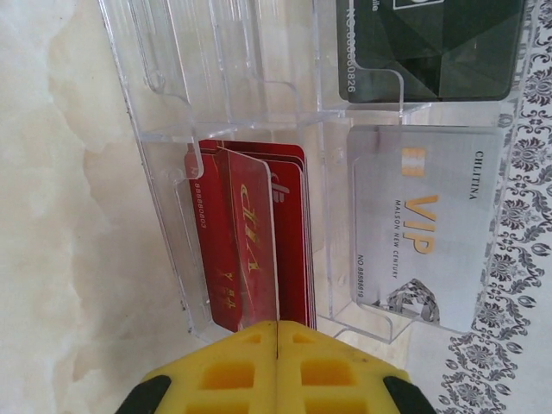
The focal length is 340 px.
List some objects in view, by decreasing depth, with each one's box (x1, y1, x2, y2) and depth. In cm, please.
clear plastic card holder: [99, 0, 536, 343]; 13.2 cm
silver VIP card: [348, 126, 504, 331]; 13.0 cm
dark green card: [336, 0, 525, 103]; 10.6 cm

